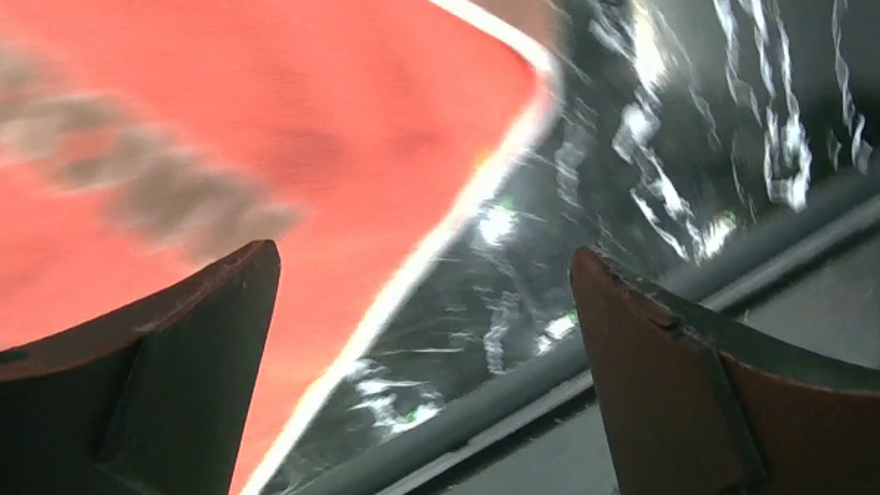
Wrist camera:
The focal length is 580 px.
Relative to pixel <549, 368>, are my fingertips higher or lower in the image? higher
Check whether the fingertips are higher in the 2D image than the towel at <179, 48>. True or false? false
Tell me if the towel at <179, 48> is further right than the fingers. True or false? false
